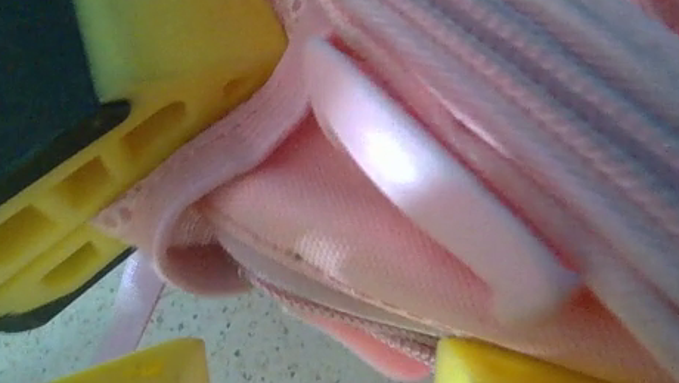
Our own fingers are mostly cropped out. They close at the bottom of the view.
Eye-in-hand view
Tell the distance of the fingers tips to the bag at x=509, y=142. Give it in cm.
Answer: about 4.9 centimeters
